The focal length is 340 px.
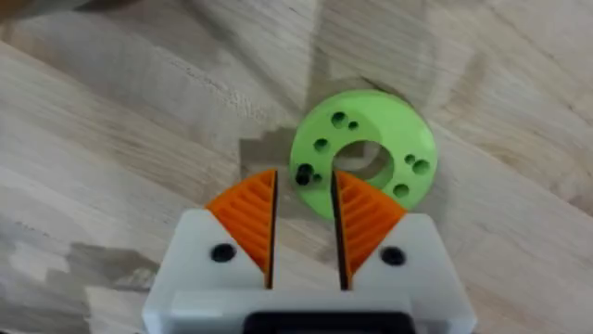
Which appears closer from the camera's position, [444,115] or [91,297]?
[444,115]

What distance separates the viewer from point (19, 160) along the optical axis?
0.24 meters

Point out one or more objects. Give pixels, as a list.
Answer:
- ring [364,158]

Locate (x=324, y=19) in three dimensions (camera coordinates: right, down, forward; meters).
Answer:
(0.013, -0.079, 0.188)

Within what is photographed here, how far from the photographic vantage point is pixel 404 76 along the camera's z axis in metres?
0.20

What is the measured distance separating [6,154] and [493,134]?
1.076 ft

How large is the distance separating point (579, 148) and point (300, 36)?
0.19 metres

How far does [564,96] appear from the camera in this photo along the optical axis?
0.20 metres

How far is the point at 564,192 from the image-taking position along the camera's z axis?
22.8 centimetres

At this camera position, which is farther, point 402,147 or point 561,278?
point 561,278

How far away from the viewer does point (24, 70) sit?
20.9 cm

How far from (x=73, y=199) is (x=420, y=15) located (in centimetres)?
26.6

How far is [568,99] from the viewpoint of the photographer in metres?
0.20

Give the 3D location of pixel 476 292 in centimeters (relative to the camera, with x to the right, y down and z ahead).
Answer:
(14.2, 10.5, 27.3)

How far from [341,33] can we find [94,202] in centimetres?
21.2

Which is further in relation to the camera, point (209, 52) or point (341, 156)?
point (341, 156)

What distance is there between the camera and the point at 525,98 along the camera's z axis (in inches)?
7.93

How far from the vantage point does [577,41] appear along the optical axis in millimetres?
187
